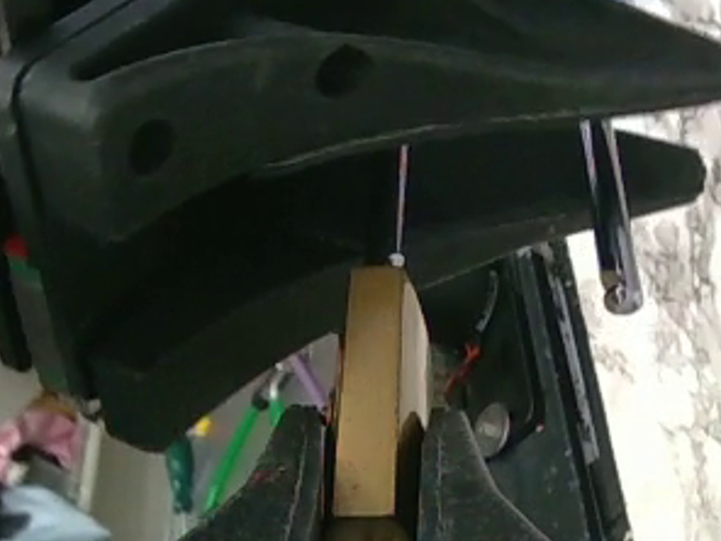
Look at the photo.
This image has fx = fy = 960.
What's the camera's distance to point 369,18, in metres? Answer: 0.16 metres
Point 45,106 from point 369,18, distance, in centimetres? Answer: 6 centimetres
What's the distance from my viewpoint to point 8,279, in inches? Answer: 6 inches
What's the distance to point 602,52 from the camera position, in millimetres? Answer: 161 millimetres
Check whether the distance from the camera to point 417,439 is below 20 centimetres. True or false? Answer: true
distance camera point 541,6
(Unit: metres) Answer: 0.17 metres
